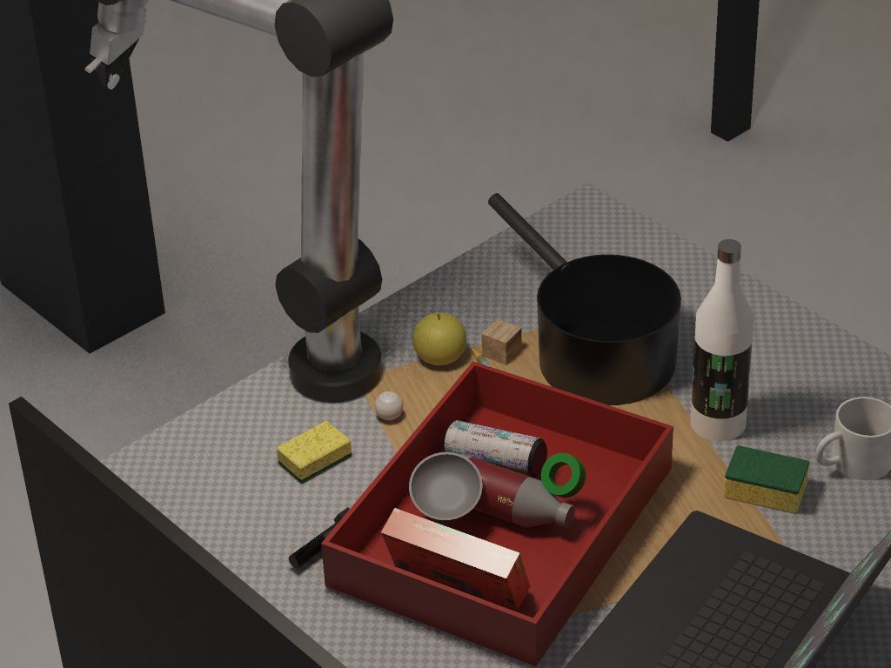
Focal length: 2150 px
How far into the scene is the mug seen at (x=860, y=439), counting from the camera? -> approximately 281 cm
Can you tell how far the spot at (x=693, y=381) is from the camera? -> approximately 290 cm
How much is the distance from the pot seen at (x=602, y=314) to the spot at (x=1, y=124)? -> approximately 170 cm
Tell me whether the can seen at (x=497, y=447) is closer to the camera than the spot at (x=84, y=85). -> yes
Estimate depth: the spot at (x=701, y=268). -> approximately 323 cm
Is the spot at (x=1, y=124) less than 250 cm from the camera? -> no
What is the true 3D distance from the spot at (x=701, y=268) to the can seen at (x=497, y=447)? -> approximately 56 cm
